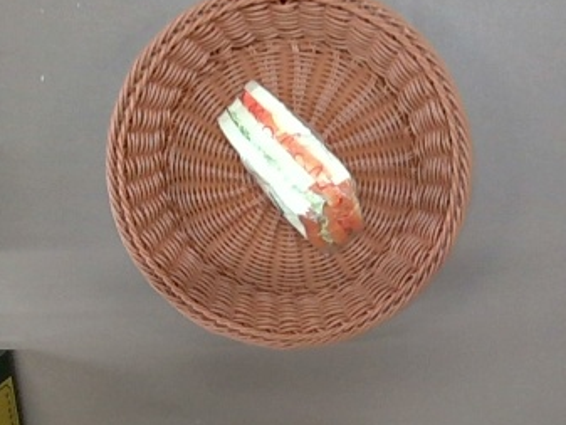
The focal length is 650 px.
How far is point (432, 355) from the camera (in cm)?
61.4
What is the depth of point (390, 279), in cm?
56.1
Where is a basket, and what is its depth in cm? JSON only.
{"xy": [331, 51], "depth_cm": 54.1}
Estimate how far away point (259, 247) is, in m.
0.58
